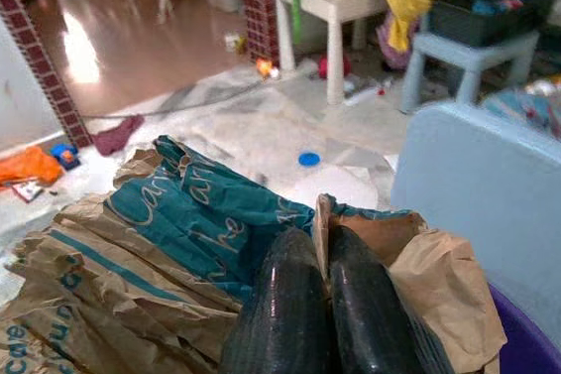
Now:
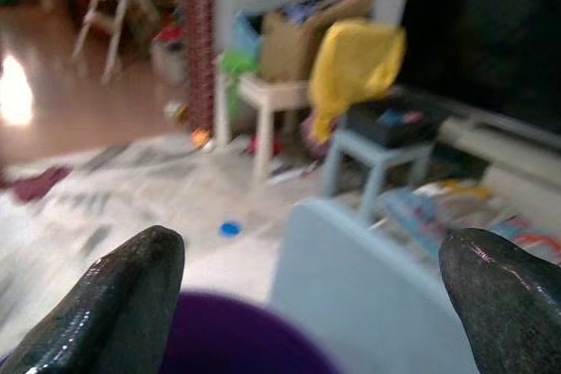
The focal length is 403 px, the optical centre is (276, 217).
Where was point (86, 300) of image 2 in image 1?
on the gripper
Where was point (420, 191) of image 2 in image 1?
[532, 92]
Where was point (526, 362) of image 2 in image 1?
on the gripper
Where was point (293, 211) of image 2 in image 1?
[419, 122]
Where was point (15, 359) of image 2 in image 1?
on the gripper
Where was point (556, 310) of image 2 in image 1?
on the gripper
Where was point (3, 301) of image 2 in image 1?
hidden
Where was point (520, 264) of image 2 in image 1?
on the gripper
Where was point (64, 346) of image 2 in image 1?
on the gripper
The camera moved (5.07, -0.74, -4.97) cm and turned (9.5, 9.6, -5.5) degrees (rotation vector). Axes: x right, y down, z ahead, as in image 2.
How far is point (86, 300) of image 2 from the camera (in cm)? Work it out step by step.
Match in image 1: it moves with the camera, so can't triangulate
Depth by eye ≈ 6.5 cm
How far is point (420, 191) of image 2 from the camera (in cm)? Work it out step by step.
Match in image 1: (532, 92)
Lens distortion: small
Corrected for the turn = (532, 92) rotated by (-9.5, -9.6, 5.5) degrees = (446, 189)
Shift in x = 446 - 420 = 26 px
Pixels from centre = 446 - 276 = 170 px
Depth = (focal length · move right - pixels from centre · move ahead) / shift = (403 · 5.07 - 170 · (-4.97)) / 26 = (2043.21 - (-844.9)) / 26 = 2888.11 / 26 = 111.1 cm
